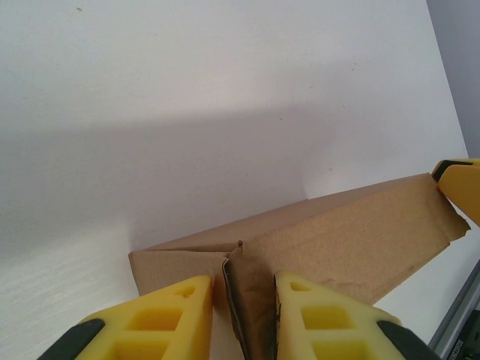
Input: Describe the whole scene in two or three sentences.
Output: A pair of yellow gripper fingers with black parts holds a piece of brown cardboard, which looks like a box or its flap, over a white surface. Another yellow and black object, possibly a second gripper, touches the far end of the cardboard at the right edge. A soft shadow falls across the white surface, and a grey area is visible in the top right corner.
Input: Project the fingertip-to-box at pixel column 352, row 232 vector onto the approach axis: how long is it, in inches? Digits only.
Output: 1.4
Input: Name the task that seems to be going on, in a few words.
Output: Folding or opening a cardboard box.
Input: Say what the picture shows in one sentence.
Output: The picture shows yellow gripper fingers grasping brown cardboard above a white surface, with another yellow and black object at the cardboard's right end.
